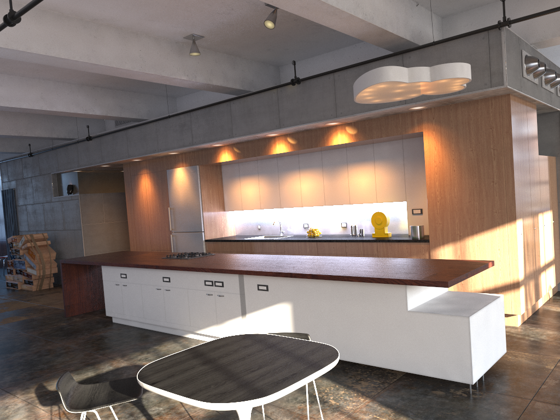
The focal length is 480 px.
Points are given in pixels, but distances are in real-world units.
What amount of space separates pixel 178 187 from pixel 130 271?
2808mm

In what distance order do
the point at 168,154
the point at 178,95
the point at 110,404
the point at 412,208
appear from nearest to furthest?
the point at 110,404
the point at 412,208
the point at 168,154
the point at 178,95

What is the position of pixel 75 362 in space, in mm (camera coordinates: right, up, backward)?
(-2579, -1632, -5557)

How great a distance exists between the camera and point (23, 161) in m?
12.7

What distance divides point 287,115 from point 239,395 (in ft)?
18.0

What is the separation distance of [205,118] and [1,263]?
507 inches

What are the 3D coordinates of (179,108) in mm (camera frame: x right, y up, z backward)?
(-2529, 2351, -10115)

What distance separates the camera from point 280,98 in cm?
702

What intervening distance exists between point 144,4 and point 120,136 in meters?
4.77

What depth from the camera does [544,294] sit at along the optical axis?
6.54 metres

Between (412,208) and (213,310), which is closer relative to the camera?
(213,310)

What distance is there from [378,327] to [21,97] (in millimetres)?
6890

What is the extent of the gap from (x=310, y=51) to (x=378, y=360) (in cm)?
504

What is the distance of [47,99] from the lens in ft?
26.6

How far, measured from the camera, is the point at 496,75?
16.8 ft

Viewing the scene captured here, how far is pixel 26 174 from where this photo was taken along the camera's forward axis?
12.6m

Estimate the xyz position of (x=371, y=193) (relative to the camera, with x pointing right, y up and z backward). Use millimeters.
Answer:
(1074, 416, -7391)

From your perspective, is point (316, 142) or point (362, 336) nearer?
point (362, 336)

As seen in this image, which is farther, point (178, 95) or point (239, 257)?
point (178, 95)

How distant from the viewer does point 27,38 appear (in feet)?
17.0

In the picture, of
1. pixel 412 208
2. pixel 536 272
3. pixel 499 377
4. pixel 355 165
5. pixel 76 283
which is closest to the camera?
pixel 499 377

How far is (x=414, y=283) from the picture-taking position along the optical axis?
4.01 m

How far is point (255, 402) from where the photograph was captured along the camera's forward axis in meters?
1.86
